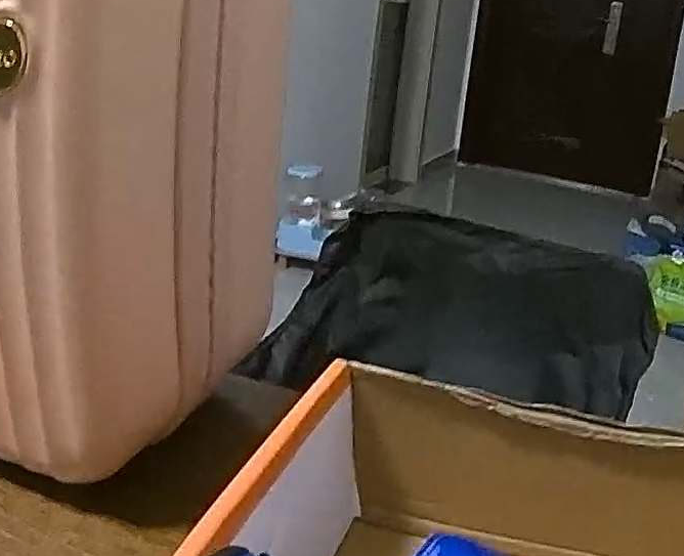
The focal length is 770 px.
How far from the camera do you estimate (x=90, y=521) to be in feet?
0.952

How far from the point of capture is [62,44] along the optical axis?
226mm

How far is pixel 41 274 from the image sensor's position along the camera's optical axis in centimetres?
25.5

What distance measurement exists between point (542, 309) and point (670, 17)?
3.684m

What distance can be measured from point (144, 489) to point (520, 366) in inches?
31.00

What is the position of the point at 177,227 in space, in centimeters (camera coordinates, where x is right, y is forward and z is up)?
(-6.3, 28.6, 2.0)

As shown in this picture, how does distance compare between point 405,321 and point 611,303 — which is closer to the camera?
point 611,303

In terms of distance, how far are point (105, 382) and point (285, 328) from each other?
2.689 feet

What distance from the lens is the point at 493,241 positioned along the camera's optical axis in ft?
3.539

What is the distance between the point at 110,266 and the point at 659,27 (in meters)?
4.428

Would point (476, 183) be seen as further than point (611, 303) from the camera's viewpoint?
Yes

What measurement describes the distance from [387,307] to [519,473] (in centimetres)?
85.5

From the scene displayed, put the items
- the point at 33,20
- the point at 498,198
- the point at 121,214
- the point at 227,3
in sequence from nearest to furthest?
the point at 33,20 < the point at 121,214 < the point at 227,3 < the point at 498,198

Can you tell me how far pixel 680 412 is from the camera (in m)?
1.839

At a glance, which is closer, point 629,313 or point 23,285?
point 23,285

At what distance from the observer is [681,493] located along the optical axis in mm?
249

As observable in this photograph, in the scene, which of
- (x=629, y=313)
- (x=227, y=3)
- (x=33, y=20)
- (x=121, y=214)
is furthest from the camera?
(x=629, y=313)

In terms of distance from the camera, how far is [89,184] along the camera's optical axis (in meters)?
0.245

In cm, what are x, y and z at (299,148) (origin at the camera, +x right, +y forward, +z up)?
(-16.7, 284.0, 47.9)

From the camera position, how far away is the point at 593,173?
4.427 metres

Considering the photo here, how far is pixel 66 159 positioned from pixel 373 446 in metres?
0.153

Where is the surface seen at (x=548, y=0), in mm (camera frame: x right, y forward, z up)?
(1143, 4215, 1665)

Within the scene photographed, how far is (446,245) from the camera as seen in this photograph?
1.101 metres
